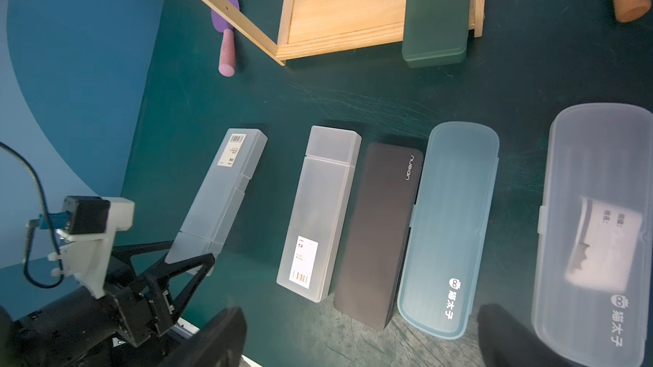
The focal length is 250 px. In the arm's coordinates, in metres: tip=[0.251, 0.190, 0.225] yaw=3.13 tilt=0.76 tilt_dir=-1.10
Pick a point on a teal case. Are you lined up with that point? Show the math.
Teal case: at (451, 211)
Going straight down, the gripper lands at: (430, 268)
Error right in the image ≈ 0.025 m
Error up in the image ≈ 0.057 m
Image right, in the arm's axes = (cos(yaw), sin(yaw)) = (cos(3.13), sin(3.13)) = (-1.000, 0.012)
Image up, in the arm's axes = (-sin(yaw), cos(yaw)) = (-0.012, -1.000)
Move = error right · image right + error up · image up = 0.025 · (-1.000, 0.012) + 0.057 · (-0.012, -1.000) = (-0.026, -0.057) m
Target = tip + move = (0.251, 0.190) + (-0.026, -0.057) = (0.225, 0.133) m
Length of the move = √((-0.026)² + (-0.057)²) = 0.063 m
Lined up (within 0.02 m)? 0.063 ≥ 0.02, so no
